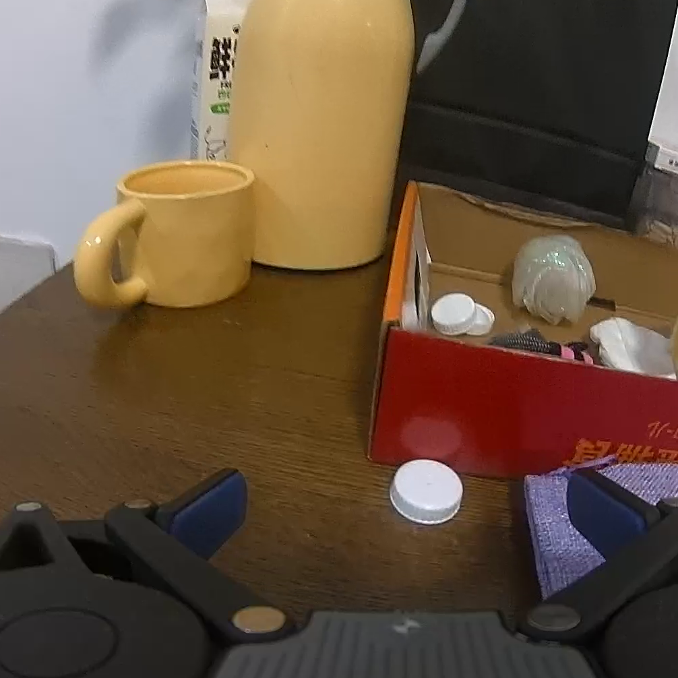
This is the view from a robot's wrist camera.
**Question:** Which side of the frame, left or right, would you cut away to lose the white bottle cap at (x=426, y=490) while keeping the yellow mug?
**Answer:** right

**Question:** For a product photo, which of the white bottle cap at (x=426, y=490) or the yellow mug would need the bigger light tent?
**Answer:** the yellow mug

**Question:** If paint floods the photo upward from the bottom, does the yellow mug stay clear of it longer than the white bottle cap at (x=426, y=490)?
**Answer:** yes

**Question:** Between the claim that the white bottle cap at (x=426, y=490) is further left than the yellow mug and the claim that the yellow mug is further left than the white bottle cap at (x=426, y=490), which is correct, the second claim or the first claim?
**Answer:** the second claim

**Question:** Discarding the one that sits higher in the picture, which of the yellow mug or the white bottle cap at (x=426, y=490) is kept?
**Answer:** the white bottle cap

